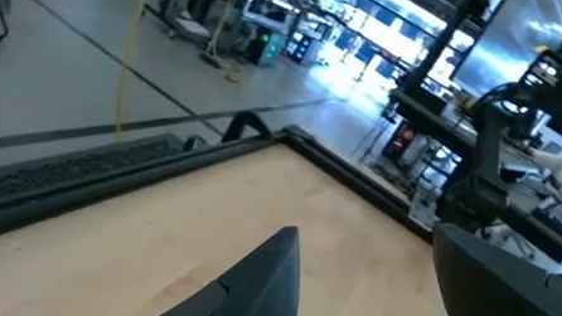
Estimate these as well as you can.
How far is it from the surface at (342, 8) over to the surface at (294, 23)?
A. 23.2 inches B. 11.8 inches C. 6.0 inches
A
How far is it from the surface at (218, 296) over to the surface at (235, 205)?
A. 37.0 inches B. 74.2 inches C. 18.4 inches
C
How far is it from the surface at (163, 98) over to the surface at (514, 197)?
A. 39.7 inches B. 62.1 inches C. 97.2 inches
C
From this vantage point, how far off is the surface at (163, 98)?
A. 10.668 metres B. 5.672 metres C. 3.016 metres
C
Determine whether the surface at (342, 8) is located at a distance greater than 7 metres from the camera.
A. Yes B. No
B
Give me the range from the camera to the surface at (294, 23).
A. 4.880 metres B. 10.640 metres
A
